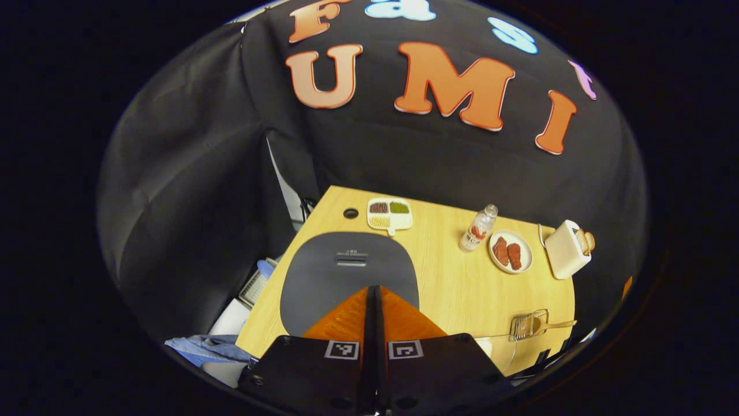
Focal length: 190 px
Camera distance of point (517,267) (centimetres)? 44.3 centimetres
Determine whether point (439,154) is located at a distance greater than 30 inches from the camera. No
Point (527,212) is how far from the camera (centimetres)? 56.4 centimetres
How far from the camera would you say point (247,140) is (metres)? 0.689 metres
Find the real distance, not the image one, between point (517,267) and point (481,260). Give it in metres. 0.141 metres
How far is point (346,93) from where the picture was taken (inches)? 21.6 inches
